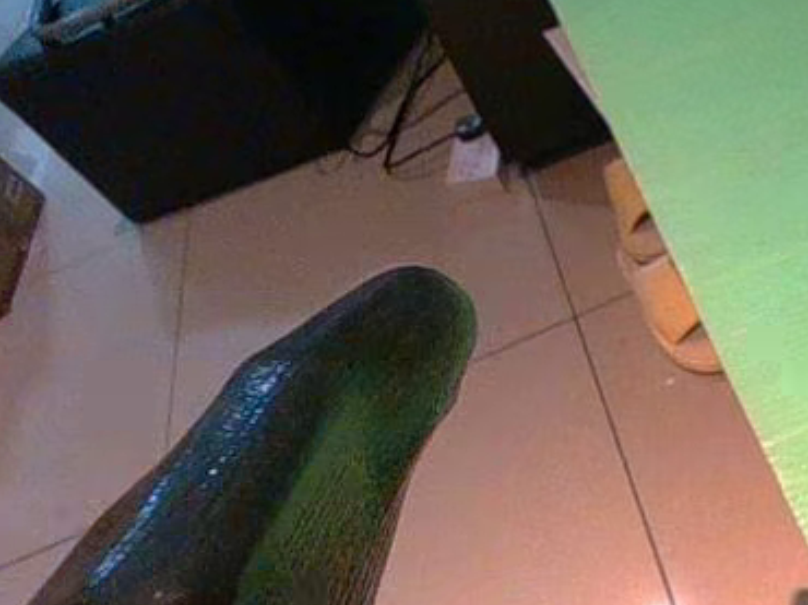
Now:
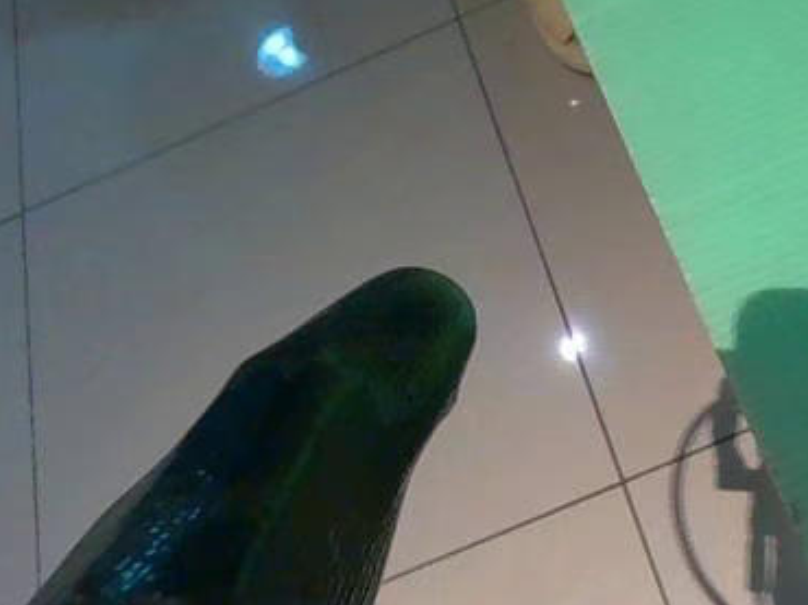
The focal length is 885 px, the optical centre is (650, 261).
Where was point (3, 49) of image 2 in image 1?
[164, 343]
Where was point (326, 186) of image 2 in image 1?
[446, 480]
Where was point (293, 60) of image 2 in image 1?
hidden
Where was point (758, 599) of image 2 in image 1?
out of view
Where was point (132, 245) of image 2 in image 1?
hidden
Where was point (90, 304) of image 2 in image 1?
hidden
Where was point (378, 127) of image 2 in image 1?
[498, 422]
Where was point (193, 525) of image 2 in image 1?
on the gripper
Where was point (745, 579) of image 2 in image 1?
out of view
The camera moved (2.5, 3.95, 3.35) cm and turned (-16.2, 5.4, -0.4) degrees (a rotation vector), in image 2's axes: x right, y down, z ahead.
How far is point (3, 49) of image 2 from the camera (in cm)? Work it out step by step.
Same point in image 1: (164, 343)
Lens distortion: too large to triangulate
Estimated depth: about 100.7 cm
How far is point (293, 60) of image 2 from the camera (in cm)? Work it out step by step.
Same point in image 1: hidden, so can't triangulate
Estimated depth: about 92.0 cm
